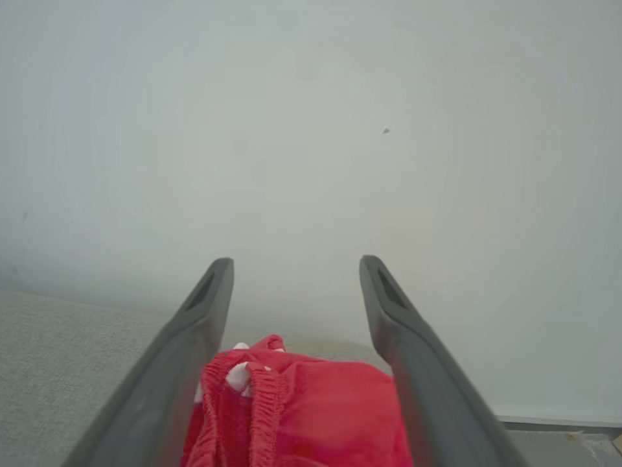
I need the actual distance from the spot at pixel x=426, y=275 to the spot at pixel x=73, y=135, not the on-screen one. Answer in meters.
0.46 m
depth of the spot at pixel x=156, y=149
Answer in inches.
14 in
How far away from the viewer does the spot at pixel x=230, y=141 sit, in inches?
14 in
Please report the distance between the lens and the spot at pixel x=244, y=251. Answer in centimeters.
41 cm
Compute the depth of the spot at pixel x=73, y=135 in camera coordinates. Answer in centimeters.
34 cm
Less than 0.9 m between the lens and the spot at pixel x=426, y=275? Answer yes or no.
Yes
